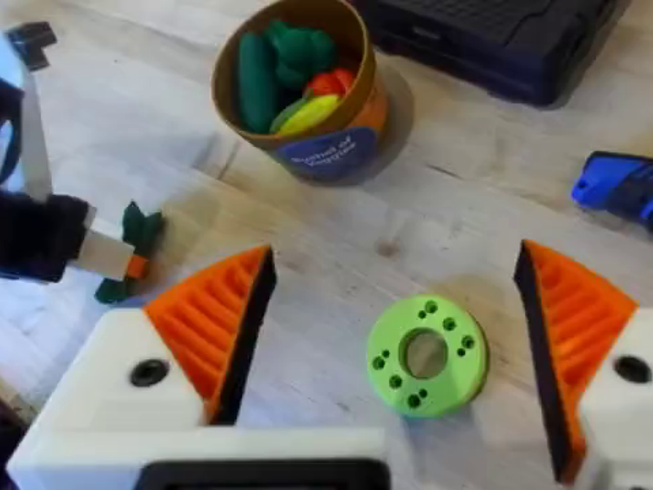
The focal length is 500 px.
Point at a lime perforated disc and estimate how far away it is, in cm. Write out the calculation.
Pixel: (422, 396)
Edge pixels: (367, 355), (486, 355)
Apparent size = 486 - 367 = 119 px
Physical size: about 8.8 cm
Depth = focal length * physical size / apparent size = 500 * 8.8 / 119 = 37.0 cm
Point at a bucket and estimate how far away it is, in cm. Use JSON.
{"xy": [325, 151], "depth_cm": 40.4}
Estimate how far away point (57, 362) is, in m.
0.484
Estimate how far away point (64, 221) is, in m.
0.376
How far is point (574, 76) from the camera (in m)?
0.428
